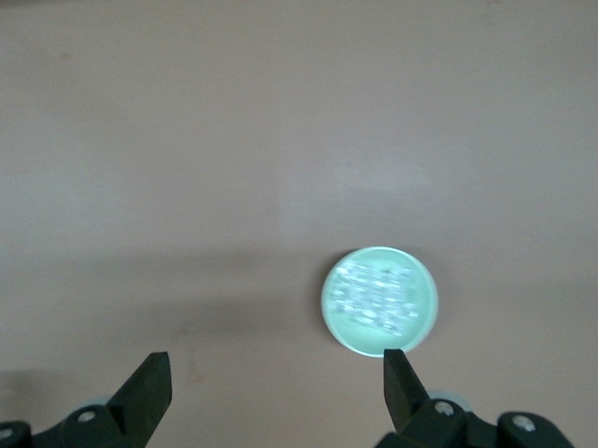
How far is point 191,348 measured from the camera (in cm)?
49.6

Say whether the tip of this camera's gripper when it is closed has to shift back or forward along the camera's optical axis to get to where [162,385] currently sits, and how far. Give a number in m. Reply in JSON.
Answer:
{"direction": "back", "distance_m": 0.025}

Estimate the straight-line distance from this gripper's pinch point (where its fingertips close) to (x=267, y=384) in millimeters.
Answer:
369

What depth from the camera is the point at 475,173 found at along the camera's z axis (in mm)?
483

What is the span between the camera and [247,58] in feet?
1.588

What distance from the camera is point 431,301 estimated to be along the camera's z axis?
43.9 centimetres

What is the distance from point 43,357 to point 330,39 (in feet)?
1.935

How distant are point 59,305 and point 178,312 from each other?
168 mm

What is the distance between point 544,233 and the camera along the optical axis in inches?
19.05

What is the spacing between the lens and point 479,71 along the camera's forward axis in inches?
18.87

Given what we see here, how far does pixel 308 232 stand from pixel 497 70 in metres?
0.333

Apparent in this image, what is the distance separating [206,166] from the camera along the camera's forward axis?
48.9 cm

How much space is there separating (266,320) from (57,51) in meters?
0.465

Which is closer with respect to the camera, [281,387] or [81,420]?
[81,420]

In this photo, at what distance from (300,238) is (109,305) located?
11.00 inches

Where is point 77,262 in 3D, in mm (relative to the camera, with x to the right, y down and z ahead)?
(-309, 52, 495)

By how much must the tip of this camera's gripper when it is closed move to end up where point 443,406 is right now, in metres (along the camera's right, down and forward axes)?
(0.052, -0.008, -0.061)

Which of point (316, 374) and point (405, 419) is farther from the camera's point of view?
point (316, 374)

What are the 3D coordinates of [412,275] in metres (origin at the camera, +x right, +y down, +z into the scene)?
(0.143, 0.065, 0.463)

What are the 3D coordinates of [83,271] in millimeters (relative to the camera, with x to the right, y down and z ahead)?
(-300, 63, 495)

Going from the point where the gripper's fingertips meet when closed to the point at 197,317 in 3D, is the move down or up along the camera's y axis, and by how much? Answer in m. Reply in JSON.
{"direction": "down", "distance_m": 0.067}

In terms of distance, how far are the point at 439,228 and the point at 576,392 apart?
29.3 cm

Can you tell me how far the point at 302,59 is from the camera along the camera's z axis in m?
0.483

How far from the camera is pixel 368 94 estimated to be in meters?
0.483

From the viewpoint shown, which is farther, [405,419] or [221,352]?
[221,352]
